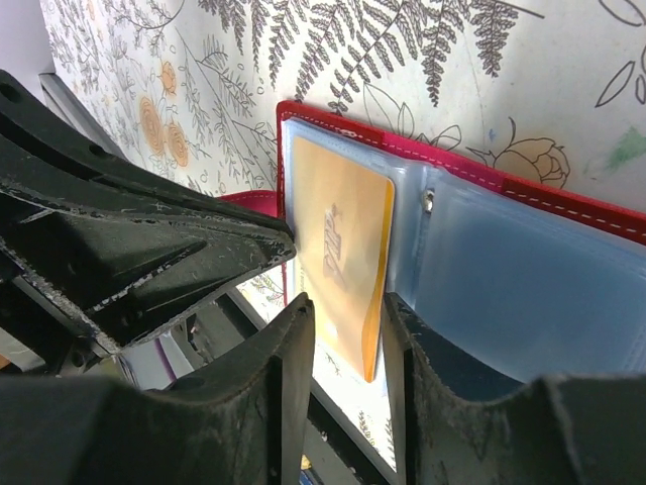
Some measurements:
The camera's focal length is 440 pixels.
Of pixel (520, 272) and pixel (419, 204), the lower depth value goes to pixel (520, 272).
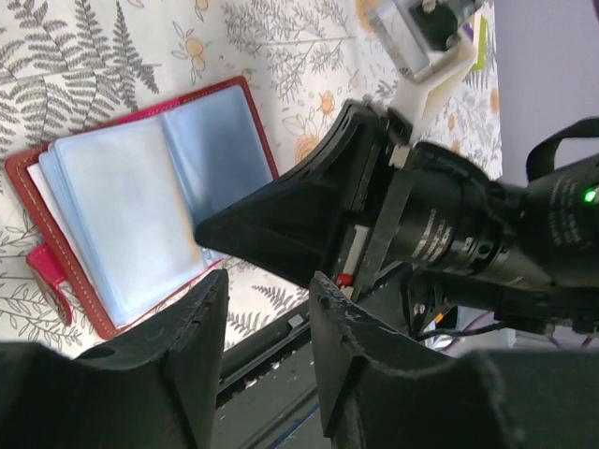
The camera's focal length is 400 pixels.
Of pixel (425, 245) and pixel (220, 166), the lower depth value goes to pixel (425, 245).
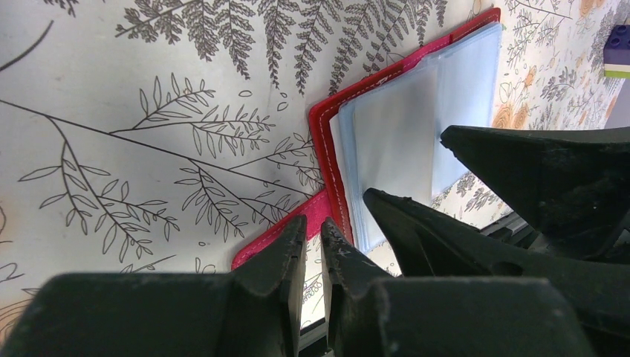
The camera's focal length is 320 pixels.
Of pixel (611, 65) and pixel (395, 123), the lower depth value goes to pixel (395, 123).
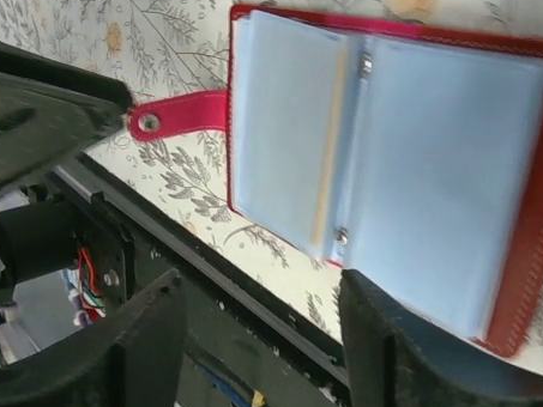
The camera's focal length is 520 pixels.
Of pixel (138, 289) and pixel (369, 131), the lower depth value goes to pixel (369, 131).
